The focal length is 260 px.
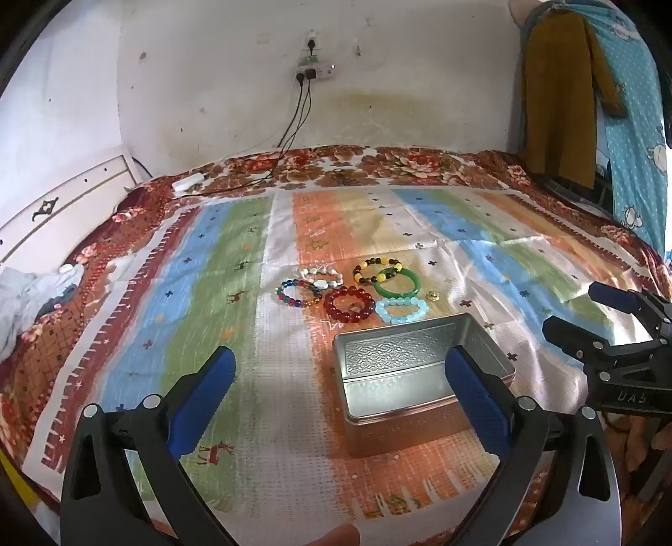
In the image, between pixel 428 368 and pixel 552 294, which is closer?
pixel 428 368

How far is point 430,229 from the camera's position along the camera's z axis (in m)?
0.558

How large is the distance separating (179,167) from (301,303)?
110.5cm

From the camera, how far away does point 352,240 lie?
1.693ft

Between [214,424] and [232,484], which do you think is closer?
[232,484]

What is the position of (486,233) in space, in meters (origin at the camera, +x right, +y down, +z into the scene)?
(0.349, -0.106, 0.542)

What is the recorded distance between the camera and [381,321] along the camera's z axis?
33.5 cm

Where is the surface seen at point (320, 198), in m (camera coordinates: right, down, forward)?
(-0.057, -0.226, 0.718)

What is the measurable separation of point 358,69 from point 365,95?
0.439 feet

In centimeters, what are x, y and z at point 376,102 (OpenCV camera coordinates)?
(16.4, -79.7, 97.2)

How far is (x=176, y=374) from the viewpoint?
24.3 centimetres

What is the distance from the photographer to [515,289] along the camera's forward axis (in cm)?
38.2

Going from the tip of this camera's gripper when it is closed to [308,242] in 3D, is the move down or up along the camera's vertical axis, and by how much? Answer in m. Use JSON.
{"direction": "up", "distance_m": 0.106}

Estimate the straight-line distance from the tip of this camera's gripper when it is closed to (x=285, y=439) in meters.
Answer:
0.138

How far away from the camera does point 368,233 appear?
53.9 centimetres

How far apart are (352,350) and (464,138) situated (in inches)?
52.89

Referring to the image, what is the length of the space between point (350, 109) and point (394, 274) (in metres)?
0.944

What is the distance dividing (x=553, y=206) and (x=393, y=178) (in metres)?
0.726

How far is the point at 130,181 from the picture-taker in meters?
0.861

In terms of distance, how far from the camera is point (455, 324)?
0.795 ft

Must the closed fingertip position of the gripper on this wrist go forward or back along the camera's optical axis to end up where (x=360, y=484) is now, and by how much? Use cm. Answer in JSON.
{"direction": "forward", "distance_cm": 3.0}

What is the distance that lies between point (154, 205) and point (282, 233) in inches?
24.97

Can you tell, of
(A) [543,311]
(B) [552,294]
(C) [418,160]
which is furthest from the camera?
(C) [418,160]

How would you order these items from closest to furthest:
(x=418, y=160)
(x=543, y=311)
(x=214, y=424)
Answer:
(x=214, y=424) < (x=543, y=311) < (x=418, y=160)

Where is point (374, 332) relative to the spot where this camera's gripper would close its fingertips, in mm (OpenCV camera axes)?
(31, 15, 102)

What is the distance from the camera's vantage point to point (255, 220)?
24.31 inches
